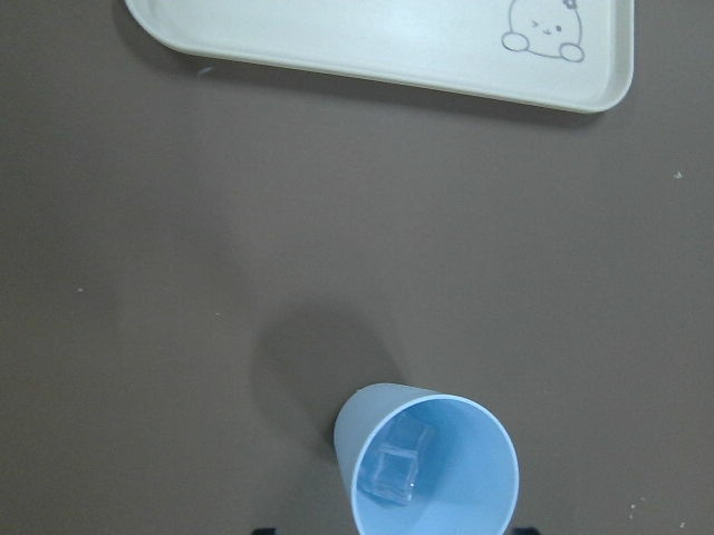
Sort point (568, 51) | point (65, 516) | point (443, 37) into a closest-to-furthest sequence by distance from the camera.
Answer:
point (65, 516)
point (443, 37)
point (568, 51)

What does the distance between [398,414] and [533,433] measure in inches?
3.70

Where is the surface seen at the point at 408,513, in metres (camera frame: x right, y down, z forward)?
(0.029, 0.137, 0.292)

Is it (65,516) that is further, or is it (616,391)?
(616,391)

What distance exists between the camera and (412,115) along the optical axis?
31.3 cm

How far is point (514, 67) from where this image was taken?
1.078ft

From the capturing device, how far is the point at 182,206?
0.921 ft

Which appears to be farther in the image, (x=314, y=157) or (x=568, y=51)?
(x=568, y=51)

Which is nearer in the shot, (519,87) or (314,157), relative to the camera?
(314,157)

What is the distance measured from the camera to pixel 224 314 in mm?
285

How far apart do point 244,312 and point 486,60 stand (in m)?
0.214

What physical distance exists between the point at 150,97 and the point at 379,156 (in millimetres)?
130

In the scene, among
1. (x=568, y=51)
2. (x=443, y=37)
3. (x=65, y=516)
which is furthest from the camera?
(x=568, y=51)

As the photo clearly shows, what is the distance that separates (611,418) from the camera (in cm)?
34.2

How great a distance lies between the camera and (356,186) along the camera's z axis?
0.304 metres

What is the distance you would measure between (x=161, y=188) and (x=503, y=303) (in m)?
0.212

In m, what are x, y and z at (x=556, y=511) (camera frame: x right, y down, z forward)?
(0.127, 0.154, 0.330)

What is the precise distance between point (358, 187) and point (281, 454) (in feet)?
0.518

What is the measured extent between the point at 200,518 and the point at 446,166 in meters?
0.245

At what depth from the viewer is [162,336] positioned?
27.7 centimetres

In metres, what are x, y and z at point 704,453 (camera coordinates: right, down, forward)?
(0.242, 0.127, 0.359)

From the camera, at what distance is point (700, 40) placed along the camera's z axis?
1.199 feet

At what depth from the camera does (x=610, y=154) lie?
34.6cm
